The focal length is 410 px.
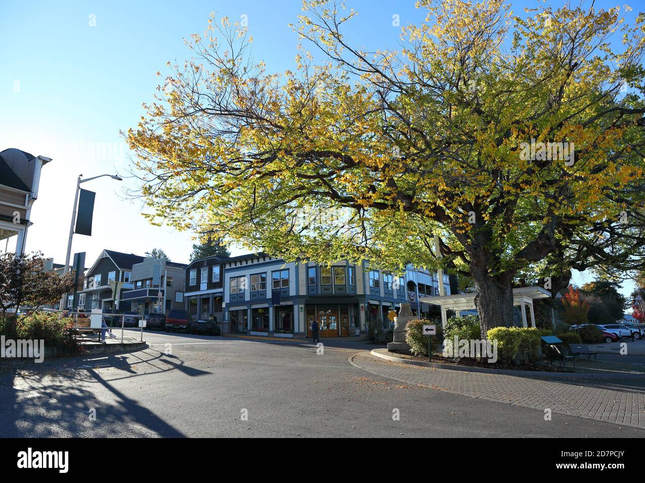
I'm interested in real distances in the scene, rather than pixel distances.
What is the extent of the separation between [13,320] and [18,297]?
2.26ft

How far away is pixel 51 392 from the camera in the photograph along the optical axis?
745 cm

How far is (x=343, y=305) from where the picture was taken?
125ft

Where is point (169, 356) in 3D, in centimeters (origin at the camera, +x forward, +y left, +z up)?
(1380, 517, -389)

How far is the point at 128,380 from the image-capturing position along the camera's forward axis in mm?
9060

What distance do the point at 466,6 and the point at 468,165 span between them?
460 cm

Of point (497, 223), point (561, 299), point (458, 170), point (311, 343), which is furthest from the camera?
point (561, 299)

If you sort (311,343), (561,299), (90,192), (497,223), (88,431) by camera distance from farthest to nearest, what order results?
(561,299) > (311,343) > (90,192) > (497,223) > (88,431)

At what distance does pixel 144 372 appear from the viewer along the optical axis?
10317mm

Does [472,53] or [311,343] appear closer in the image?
[472,53]

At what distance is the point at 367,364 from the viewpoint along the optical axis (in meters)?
13.9

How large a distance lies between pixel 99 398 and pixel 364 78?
33.5 feet

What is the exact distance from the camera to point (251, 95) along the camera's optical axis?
10.5m

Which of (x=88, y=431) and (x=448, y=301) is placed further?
(x=448, y=301)

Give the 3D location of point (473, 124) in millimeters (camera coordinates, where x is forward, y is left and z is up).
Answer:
(10869, -4020, 3113)

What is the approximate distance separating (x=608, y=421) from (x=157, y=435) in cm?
673

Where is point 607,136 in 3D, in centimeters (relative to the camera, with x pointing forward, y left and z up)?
(952, -662, 245)

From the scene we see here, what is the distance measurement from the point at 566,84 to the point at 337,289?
91.8ft

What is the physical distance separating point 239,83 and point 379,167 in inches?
166

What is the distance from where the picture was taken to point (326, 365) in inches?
512

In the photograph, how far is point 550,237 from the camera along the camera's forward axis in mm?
13031

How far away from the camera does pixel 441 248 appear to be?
17.9 metres

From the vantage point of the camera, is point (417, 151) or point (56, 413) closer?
point (56, 413)
